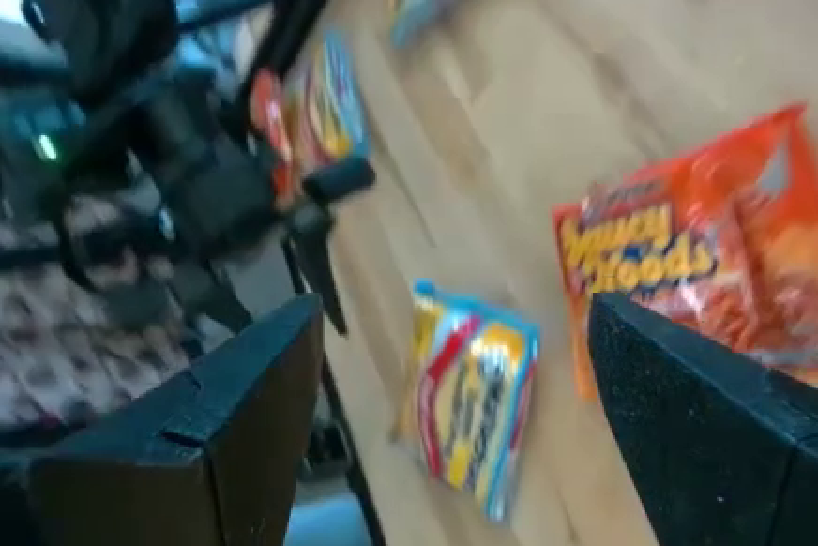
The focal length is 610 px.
### An instruction says 'move ___ from the red Maruchan packet at (706, 237) to reach the yellow Maruchan noodle packet at (460, 424)' in the camera's view. Which word would make it wrong, left or right?
Right

### If the yellow Maruchan noodle packet at (460, 424) and the red Maruchan packet at (706, 237) swapped places, which way would the red Maruchan packet at (706, 237) have to move across the image, right or left?
Left

